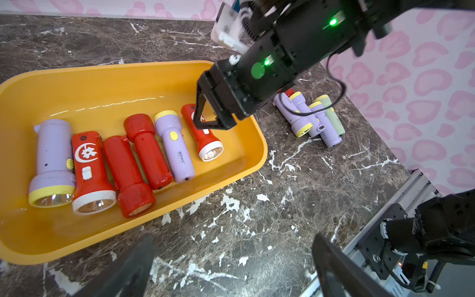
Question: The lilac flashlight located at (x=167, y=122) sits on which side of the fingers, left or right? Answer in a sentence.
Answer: To center on the lilac flashlight located at (x=167, y=122), the arm must translate left.

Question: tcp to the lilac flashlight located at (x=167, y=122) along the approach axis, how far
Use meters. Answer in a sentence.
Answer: For the fingertips to be even with the lilac flashlight located at (x=167, y=122), the arm must advance 0.219m.

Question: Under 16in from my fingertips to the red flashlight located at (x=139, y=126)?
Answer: Yes

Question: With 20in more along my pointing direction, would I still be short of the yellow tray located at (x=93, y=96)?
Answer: No

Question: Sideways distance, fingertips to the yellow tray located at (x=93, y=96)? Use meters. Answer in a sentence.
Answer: The lateral move that lines the hand up with the yellow tray located at (x=93, y=96) is 0.247m to the left.

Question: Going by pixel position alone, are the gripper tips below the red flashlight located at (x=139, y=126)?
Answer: Yes.

